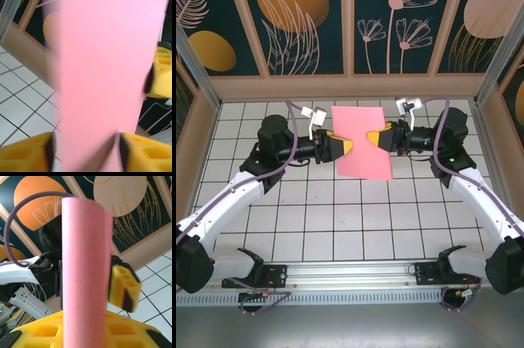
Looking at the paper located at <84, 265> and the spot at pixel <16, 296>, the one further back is the spot at pixel <16, 296>.
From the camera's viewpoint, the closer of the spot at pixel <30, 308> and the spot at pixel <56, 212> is the spot at pixel <30, 308>.
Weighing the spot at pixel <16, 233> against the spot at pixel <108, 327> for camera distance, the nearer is the spot at pixel <108, 327>.
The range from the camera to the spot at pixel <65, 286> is 2 in.
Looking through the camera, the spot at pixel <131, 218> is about 29 in away.
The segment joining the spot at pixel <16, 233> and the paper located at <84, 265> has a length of 30 in.
